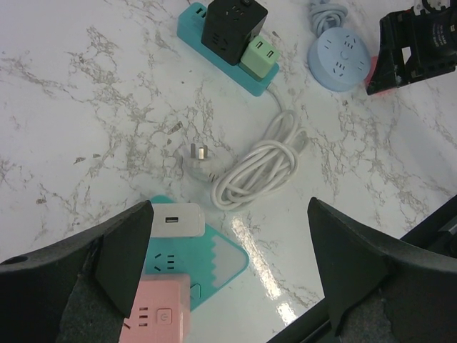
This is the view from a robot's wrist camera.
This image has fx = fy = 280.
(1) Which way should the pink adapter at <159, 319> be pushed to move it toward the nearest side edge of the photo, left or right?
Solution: left
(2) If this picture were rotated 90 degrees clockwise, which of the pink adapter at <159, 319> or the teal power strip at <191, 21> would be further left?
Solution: the pink adapter
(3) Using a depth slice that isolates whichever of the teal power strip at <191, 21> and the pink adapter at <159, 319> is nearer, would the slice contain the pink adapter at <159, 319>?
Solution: yes
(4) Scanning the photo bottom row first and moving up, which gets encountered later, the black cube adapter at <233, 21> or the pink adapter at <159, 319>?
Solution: the black cube adapter
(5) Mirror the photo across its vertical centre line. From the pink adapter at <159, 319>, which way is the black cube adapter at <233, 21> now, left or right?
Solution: left
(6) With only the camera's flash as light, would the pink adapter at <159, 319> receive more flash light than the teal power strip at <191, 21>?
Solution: yes
